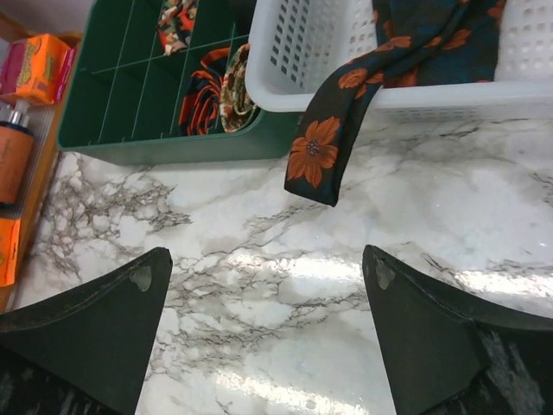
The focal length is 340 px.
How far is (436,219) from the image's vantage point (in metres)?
0.29

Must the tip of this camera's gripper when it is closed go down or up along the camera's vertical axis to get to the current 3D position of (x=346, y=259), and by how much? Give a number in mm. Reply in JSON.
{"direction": "down", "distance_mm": 27}

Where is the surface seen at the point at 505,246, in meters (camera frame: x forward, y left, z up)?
(0.260, -0.175, -0.029)

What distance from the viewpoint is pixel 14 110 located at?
0.56m

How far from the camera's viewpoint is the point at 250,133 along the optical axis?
29.4cm

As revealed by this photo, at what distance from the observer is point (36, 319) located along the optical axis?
7.3 centimetres

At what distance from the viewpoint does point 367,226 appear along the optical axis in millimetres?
311

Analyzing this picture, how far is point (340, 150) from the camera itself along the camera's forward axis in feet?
0.70

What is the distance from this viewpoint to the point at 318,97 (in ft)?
0.75

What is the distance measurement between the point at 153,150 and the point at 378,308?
319mm

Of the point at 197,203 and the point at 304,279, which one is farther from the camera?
the point at 197,203

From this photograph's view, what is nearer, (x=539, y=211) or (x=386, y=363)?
(x=386, y=363)

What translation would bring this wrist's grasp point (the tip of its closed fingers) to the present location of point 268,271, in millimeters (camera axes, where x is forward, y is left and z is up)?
(196, 5, -44)

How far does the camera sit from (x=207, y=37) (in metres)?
0.39

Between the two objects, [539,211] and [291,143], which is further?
[291,143]

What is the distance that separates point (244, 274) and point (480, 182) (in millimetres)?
236

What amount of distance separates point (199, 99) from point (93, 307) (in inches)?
12.87

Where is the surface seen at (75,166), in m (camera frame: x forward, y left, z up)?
(0.538, 0.325, 0.069)

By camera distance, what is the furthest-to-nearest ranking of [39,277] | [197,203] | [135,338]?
[39,277], [197,203], [135,338]

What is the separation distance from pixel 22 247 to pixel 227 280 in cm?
37.9

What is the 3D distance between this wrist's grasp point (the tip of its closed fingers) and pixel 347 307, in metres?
0.18

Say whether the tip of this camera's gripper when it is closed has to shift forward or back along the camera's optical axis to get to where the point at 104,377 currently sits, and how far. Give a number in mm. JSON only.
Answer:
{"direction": "back", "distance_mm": 57}

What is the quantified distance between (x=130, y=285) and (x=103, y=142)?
36.2 centimetres

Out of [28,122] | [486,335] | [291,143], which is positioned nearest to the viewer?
[486,335]

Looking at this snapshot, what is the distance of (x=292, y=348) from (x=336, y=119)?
0.21 m

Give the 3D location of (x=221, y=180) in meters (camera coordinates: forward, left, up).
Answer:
(0.398, 0.067, 0.034)

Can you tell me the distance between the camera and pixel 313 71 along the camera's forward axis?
0.33 metres
